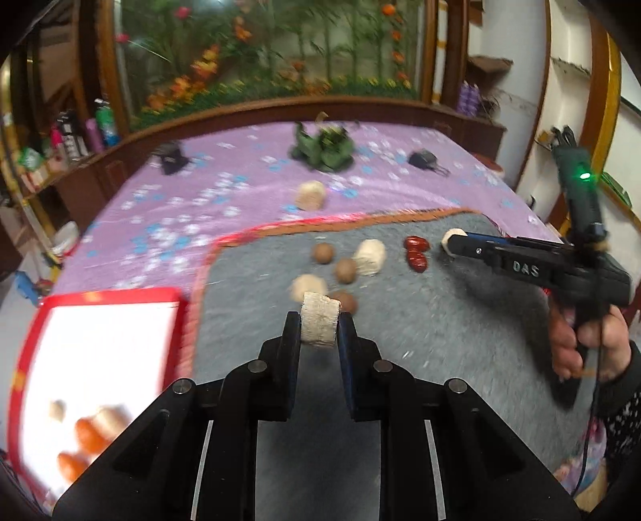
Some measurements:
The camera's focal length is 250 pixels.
| the pale sugarcane chunk at pixel column 319, row 324 z-depth | 11.7 centimetres. |
| camera-nearest of pixel column 144, row 277 and pixel column 460, row 223 | Pixel column 144, row 277. |
| farthest of pixel column 441, row 268 and pixel column 359, row 394 | Pixel column 441, row 268. |
| estimated depth of pixel column 392, row 292 | 22.8 centimetres. |
| estimated depth of pixel column 261, row 447 | 13.1 centimetres. |
| line length pixel column 441, row 268 to pixel column 460, row 223 | 9.2 centimetres. |
